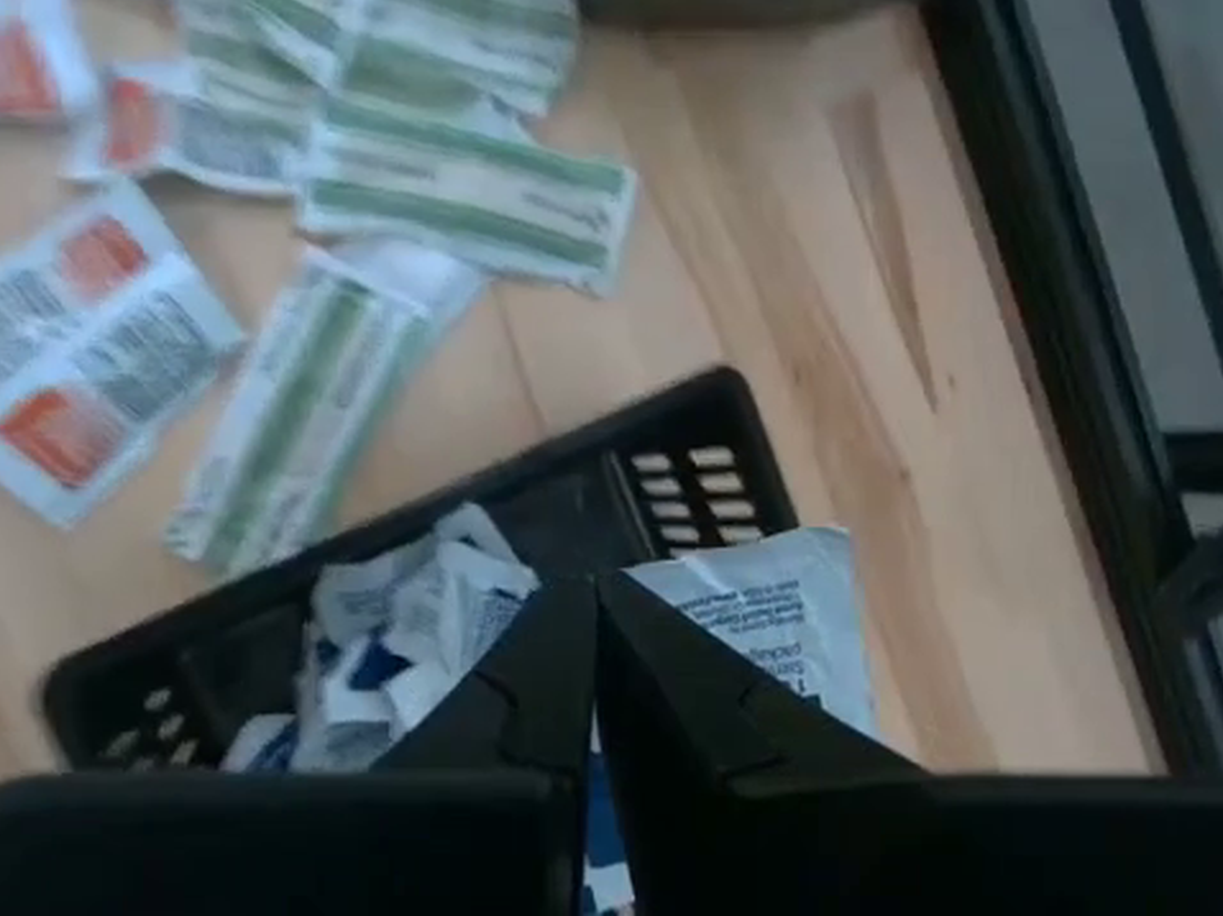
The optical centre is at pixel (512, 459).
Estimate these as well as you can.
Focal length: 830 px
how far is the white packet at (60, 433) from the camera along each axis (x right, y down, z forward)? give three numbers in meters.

(-0.107, -0.006, 0.191)

